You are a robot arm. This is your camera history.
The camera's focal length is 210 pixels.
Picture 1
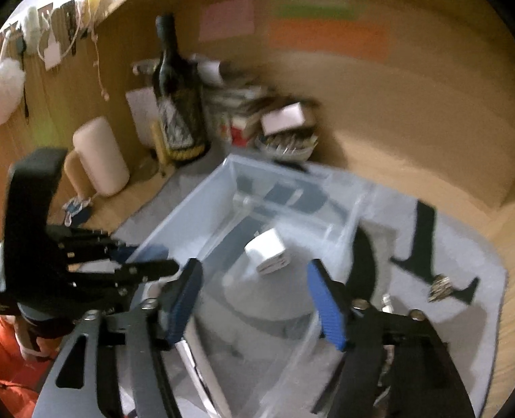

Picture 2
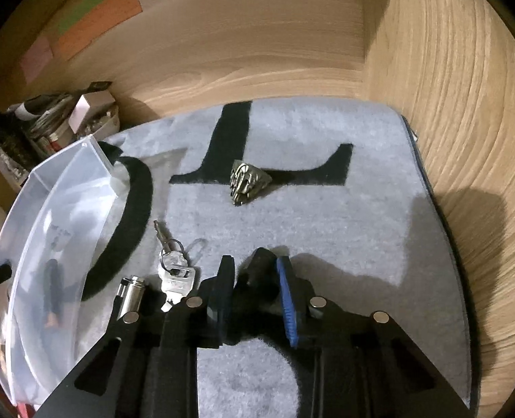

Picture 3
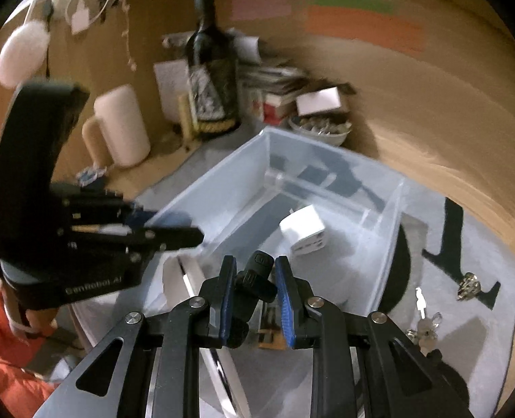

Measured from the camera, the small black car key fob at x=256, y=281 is 4 inches away.
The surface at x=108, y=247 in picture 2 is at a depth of 6 inches.
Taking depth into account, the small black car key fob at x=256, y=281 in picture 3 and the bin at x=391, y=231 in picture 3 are 4 inches apart.
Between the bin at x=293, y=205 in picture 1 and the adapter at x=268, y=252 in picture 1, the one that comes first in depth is the adapter.
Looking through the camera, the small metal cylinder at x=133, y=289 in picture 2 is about 5 inches away.
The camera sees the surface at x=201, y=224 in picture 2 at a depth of 6 inches.
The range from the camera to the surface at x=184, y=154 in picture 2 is 8 inches.
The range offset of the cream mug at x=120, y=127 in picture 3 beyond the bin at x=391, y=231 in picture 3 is 6 inches.
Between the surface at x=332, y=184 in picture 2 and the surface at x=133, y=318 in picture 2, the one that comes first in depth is the surface at x=133, y=318 in picture 2.
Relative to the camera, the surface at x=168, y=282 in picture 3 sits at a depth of 5 inches.
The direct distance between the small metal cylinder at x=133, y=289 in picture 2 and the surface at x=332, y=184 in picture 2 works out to 7 inches.
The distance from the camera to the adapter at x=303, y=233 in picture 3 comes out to 7 inches.
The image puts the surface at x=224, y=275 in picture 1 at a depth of 9 inches.
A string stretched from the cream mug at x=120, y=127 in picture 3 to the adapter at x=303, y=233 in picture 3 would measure 13 inches.
